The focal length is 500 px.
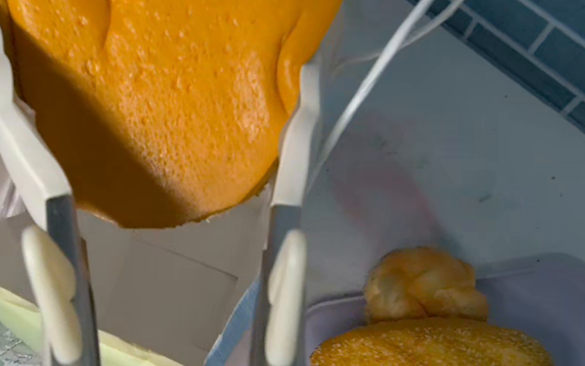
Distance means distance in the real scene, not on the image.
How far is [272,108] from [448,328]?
292 millimetres

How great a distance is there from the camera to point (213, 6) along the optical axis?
0.137 m

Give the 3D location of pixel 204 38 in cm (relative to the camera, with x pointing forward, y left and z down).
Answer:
(13.7, 2.4, -3.4)

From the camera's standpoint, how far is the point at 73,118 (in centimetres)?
13.1

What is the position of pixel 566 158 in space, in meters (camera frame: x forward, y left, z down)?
(0.571, -0.247, -0.012)

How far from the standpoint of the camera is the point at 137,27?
0.134 meters

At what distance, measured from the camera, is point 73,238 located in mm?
86

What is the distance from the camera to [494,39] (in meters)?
0.627

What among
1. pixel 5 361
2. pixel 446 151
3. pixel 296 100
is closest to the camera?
pixel 296 100

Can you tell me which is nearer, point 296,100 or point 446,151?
point 296,100

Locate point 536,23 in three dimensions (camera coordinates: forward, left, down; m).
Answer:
(0.592, -0.218, -0.132)

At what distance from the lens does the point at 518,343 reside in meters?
0.392

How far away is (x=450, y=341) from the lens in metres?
0.374

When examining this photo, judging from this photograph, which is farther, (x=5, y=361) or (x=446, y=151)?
(x=446, y=151)

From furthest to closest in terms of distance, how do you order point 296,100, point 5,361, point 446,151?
1. point 446,151
2. point 5,361
3. point 296,100

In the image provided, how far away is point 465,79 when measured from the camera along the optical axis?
0.606 m

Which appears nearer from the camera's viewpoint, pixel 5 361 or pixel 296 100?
pixel 296 100

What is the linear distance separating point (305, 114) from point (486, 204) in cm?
44.8

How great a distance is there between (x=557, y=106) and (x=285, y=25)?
0.542 m

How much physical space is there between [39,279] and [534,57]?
609mm

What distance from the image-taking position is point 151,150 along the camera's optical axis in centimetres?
13.5

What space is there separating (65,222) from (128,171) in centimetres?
4.5

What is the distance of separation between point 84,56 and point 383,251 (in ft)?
1.325
